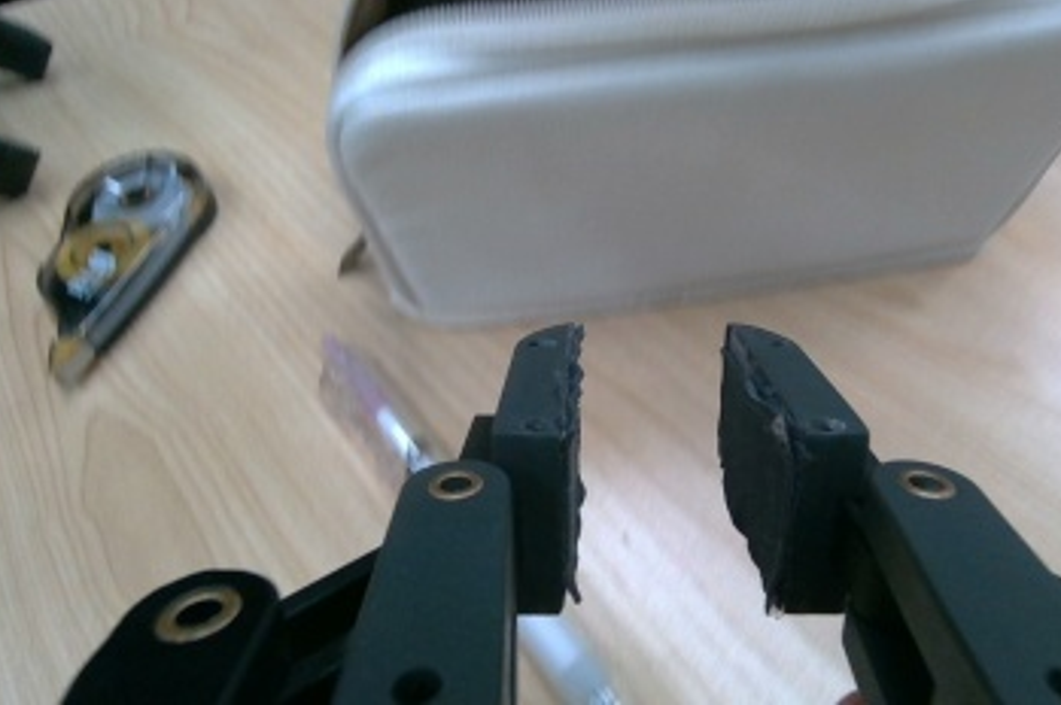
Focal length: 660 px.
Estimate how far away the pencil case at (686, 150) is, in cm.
17.7
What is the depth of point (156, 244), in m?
0.234
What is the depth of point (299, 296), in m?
0.232
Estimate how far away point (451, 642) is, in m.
0.050
